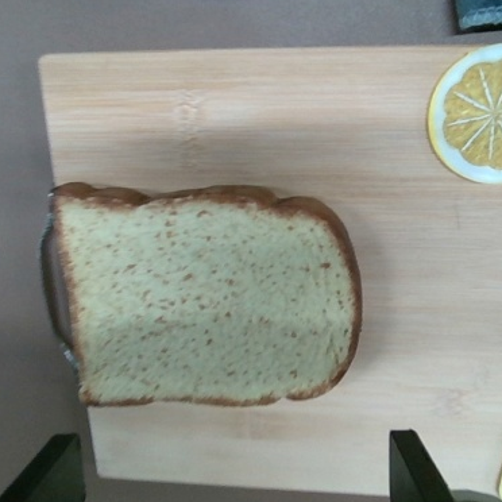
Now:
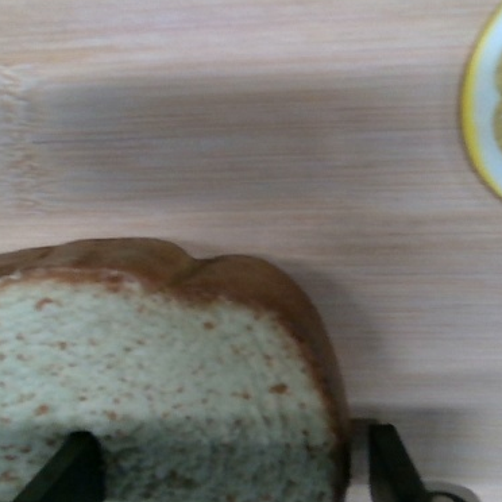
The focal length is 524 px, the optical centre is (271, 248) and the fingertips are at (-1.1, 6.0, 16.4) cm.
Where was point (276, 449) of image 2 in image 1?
[321, 302]
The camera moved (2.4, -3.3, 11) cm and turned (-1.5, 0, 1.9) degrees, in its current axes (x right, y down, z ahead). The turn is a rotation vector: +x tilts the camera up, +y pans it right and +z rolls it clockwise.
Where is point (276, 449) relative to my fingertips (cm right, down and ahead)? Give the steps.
Same point in image 1: (321, 302)
Lens distortion: small
Corrected for the turn = (321, 302) rotated by (1.5, 0, -1.9) degrees = (322, 286)
Disparity in y = 286 - 449 = -163 px
Pixels from centre = 286 - 248 = 38 px
Depth = (focal length · move down - pixels from centre · move ahead) / disparity = (524 · (-3.3) - 38 · 11) / (-163) = (-1729.2 - 418) / (-163) = -2147.2 / (-163) = 13.2 cm
Right of the camera = (x - centre x) · depth / focal length = (276 - 271) · 13.2 / 524 = 0.1 cm
Down from the camera = (y - centre y) · depth / focal length = (449 - 248) · 13.2 / 524 = 5.1 cm
From the fingertips = (right, down, depth) - fingertips = (0.1, 5.1, 13.2) - (-1.1, 6.0, 16.4) = (1.2, -0.9, -3.2) cm
Between the fingers? maybe
